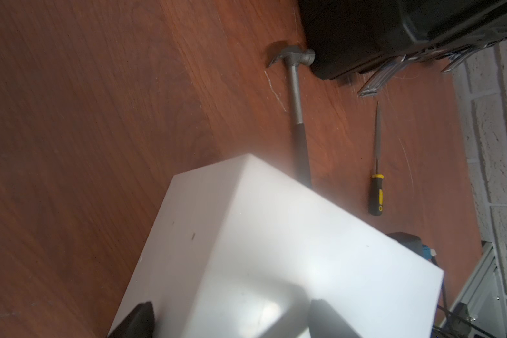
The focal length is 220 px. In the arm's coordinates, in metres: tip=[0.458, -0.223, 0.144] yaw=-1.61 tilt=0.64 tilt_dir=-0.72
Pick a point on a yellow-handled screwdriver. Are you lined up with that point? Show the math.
Yellow-handled screwdriver: pixel (376, 187)
Going straight down, the gripper lands at: (233, 306)
Offset right in the image ≈ 0.300 m
Offset up in the image ≈ 0.047 m
Image right, in the arm's axes = (cos(yaw), sin(yaw)) = (cos(-1.61), sin(-1.61)) = (-0.039, -0.999)
Image up, in the arm's axes = (-sin(yaw), cos(yaw)) = (0.999, -0.039)
Move = offset right × image right + offset up × image up = 0.300 × (-0.039, -0.999) + 0.047 × (0.999, -0.039) = (0.035, -0.302) m
New position = tip + move = (0.458, -0.223) + (0.035, -0.302) = (0.493, -0.525) m
Distance to move = √(0.035² + (-0.302)²) = 0.304 m
Lined up (within 0.02 m)? 0.304 ≥ 0.02, so no
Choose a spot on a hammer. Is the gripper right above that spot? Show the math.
Hammer: pixel (296, 97)
Going straight down, the gripper lands at: (233, 306)
Offset right in the image ≈ 0.143 m
Offset up in the image ≈ 0.152 m
Image right, in the arm's axes = (cos(yaw), sin(yaw)) = (cos(-1.61), sin(-1.61)) = (-0.039, -0.999)
Image up, in the arm's axes = (-sin(yaw), cos(yaw)) = (0.999, -0.039)
Move = offset right × image right + offset up × image up = 0.143 × (-0.039, -0.999) + 0.152 × (0.999, -0.039) = (0.146, -0.149) m
New position = tip + move = (0.458, -0.223) + (0.146, -0.149) = (0.604, -0.372) m
Distance to move = √(0.146² + (-0.149)²) = 0.209 m
Lined up (within 0.02 m)? 0.209 ≥ 0.02, so no
